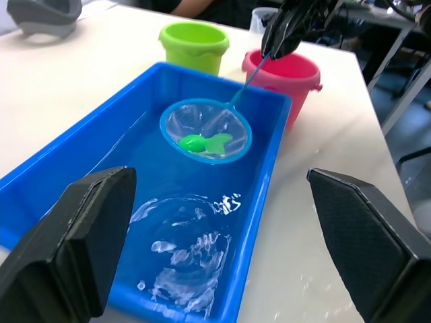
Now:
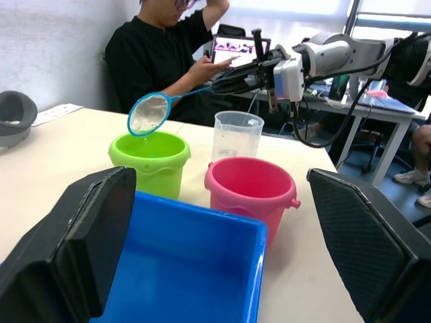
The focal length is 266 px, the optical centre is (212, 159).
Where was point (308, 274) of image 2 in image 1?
[319, 147]
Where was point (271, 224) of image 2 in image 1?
[294, 103]
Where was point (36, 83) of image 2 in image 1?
out of view
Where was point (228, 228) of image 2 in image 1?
[260, 99]
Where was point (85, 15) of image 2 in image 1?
out of view
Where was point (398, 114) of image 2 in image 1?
out of view
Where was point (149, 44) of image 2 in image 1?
out of view
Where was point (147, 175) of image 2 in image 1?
[193, 59]
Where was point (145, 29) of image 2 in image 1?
out of view
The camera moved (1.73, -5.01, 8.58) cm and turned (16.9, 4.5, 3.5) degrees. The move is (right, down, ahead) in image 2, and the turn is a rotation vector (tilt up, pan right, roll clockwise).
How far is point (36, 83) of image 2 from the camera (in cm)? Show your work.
In image 1: out of view, so can't triangulate
Depth by eye ≈ 76.6 cm
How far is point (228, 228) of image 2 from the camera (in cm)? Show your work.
In image 1: (260, 99)
Lens distortion: small
Corrected for the turn = (260, 99) rotated by (-16.9, -4.5, -3.5) degrees = (236, 177)
Shift in y = 177 - 228 = -51 px
Pixels from centre = 177 - 159 = 18 px
Depth = (focal length · move down - pixels from centre · move ahead) / shift = (266 · (-5.01) - 18 · 8.58) / (-51) = (-1332.66 - 154.44) / (-51) = -1487.1 / (-51) = 29.2 cm
